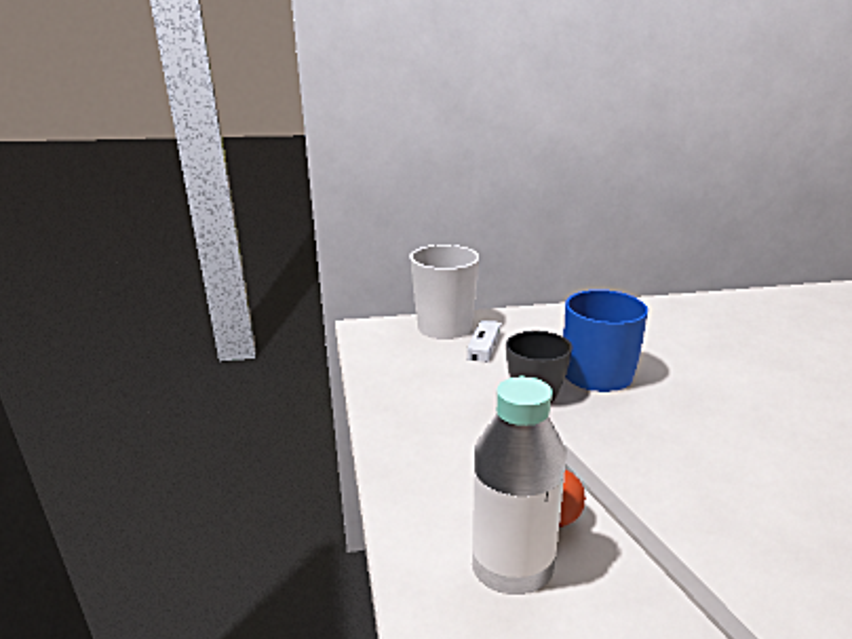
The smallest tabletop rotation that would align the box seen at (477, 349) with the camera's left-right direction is 74 deg.
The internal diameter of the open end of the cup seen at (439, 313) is 6.4 cm.
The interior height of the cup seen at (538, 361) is 4.6 cm.
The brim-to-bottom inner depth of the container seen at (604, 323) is 6.4 cm.
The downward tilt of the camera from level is 25 deg.
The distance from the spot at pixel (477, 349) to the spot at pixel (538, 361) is 10.8 cm.
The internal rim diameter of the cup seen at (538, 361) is 5.3 cm.
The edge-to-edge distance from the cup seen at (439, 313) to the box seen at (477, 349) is 0.9 cm.
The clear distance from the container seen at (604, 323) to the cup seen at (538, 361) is 0.9 cm.
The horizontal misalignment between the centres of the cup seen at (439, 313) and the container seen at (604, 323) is 17.7 cm.
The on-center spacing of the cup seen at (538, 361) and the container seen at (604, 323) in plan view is 7.4 cm.
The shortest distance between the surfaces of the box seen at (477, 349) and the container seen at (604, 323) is 7.1 cm.
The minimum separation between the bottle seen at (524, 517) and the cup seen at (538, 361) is 15.6 cm.
